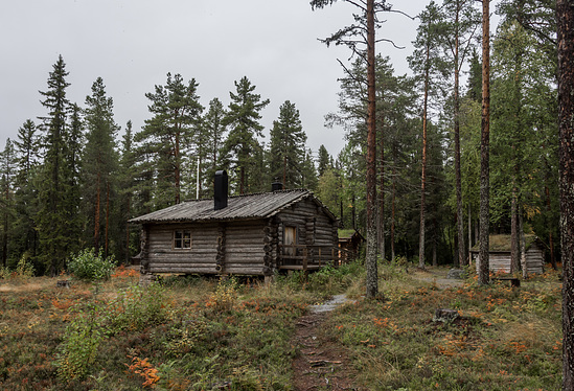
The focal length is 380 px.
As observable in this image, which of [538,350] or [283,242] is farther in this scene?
[283,242]

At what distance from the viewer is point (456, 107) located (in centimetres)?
2556

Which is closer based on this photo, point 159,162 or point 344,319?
point 344,319

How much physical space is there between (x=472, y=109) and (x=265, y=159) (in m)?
27.3

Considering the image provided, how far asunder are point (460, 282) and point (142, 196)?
3627cm

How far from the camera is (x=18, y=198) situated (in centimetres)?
4030

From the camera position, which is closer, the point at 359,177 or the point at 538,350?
the point at 538,350

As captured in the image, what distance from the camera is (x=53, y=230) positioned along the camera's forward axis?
31.3m

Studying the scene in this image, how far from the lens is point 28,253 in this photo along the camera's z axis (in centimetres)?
3800

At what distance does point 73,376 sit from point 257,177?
116 ft

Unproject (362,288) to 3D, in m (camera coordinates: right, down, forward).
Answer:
(3.22, 3.94, 16.07)

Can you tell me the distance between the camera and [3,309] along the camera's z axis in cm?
1475

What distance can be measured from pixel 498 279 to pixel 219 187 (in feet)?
50.9

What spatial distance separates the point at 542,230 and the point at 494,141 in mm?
18789

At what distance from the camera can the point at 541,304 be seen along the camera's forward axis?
10.9 meters

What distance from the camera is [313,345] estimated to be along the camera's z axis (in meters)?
10.2

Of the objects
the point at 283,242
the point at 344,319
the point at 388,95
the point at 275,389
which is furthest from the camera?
the point at 388,95

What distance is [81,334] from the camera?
325 inches

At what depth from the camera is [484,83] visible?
47.5 ft

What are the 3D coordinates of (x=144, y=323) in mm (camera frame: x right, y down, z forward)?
(-4012, 3612, 10750)

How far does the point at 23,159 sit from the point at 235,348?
44.6 m

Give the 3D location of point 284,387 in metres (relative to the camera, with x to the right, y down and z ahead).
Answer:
(-0.04, 3.83, 7.61)

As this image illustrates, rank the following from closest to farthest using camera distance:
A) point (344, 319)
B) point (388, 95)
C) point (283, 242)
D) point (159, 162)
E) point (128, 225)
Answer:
point (344, 319), point (283, 242), point (388, 95), point (159, 162), point (128, 225)
